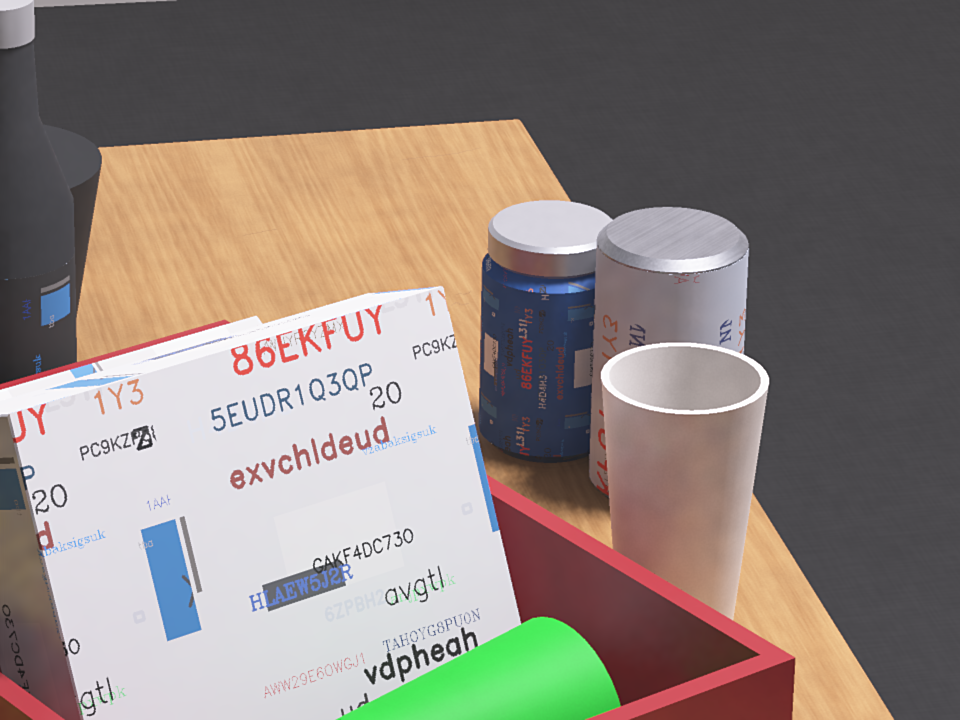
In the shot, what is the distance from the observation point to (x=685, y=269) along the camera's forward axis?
1.943 metres

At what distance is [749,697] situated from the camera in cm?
171.4

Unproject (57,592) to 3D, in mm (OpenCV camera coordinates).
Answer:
(-157, 87, 1690)

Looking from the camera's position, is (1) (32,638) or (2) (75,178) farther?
(2) (75,178)

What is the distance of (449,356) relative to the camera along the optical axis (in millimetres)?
1795

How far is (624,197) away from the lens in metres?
4.167

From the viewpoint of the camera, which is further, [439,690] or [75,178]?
[75,178]

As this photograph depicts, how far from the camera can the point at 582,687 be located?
5.623 ft

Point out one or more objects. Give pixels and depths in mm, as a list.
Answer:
- cup (683, 462): 1834 mm

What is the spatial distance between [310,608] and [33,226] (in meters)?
0.260

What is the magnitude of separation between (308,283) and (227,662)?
0.508m

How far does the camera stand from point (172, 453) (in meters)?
1.721

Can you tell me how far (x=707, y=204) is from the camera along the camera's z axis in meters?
4.156

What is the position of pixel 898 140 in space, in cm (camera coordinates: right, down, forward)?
(39.7, -20.8, 430.6)

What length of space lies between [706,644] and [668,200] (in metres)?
2.428

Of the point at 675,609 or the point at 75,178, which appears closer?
the point at 675,609

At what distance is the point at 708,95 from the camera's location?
440.2 centimetres

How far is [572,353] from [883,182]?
223.0 cm
